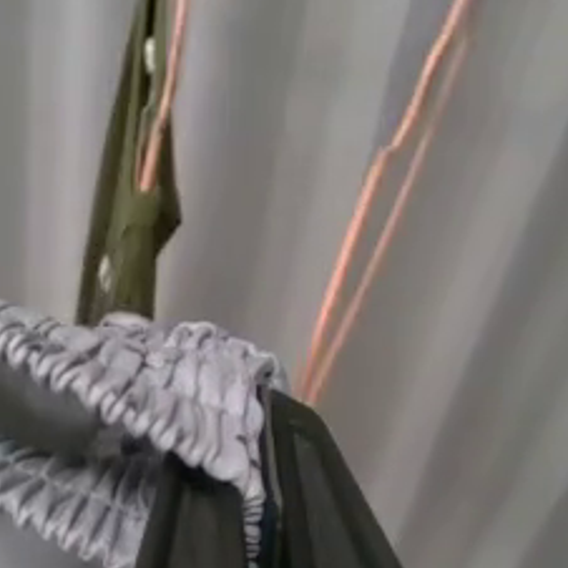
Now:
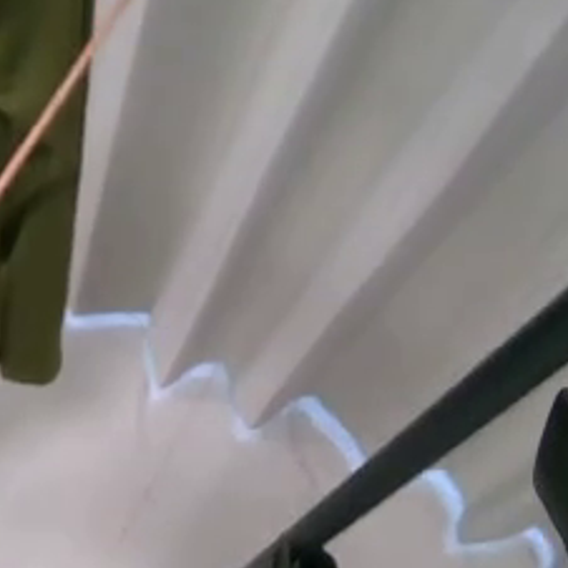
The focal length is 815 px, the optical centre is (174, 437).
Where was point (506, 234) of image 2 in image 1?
out of view
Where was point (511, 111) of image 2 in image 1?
out of view
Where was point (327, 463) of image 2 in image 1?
out of view
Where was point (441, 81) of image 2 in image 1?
out of view
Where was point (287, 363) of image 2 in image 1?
out of view
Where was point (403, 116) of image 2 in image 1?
out of view
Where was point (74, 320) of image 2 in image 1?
out of view
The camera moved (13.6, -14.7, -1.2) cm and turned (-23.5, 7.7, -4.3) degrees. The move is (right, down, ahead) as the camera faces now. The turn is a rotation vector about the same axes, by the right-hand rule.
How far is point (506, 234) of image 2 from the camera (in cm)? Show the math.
In image 1: out of view, so can't triangulate
Depth by eye ≈ 96.4 cm
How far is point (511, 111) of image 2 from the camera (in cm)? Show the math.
In image 1: out of view, so can't triangulate
Depth by eye ≈ 82.9 cm
